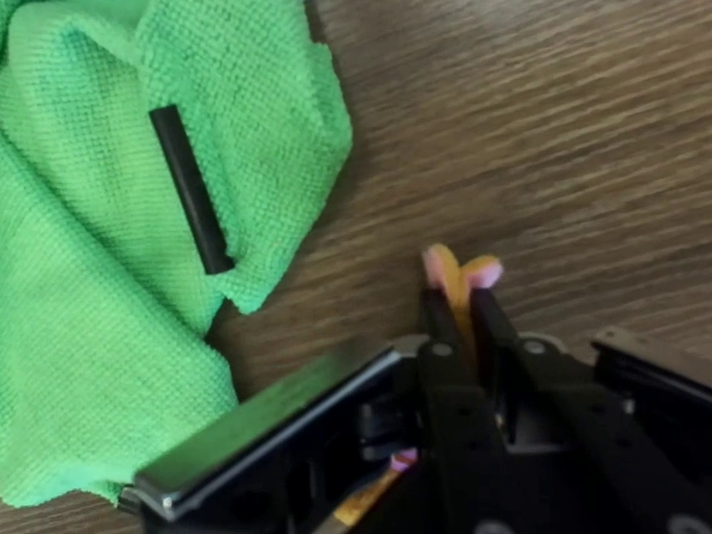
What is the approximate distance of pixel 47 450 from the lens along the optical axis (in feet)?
0.597

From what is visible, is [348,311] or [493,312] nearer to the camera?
[493,312]

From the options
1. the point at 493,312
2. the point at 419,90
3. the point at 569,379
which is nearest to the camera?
the point at 569,379

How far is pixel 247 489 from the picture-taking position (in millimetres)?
90

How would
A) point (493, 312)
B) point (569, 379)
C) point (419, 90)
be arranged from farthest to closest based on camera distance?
point (419, 90), point (493, 312), point (569, 379)

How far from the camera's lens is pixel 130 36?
0.160m

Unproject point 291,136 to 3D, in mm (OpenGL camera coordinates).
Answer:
(-19, 38, -160)

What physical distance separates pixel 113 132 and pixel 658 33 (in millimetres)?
173

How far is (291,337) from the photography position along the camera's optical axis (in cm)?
19.6

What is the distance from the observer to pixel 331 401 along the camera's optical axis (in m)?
0.106

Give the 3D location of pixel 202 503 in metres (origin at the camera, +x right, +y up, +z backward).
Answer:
(-0.023, -0.036, -0.083)

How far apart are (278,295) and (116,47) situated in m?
0.091

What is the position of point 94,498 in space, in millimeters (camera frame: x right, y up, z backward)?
(-105, -93, -221)

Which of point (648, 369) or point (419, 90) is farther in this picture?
point (419, 90)

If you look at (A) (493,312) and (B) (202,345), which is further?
(B) (202,345)

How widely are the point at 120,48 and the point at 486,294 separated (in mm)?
130

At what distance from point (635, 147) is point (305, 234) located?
0.354 feet

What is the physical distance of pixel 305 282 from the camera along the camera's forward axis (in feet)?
0.625

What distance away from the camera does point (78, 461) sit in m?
0.182

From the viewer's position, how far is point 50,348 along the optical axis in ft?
0.599

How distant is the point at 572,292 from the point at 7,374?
192 millimetres

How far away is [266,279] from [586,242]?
0.346ft

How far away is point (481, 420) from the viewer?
0.093 meters
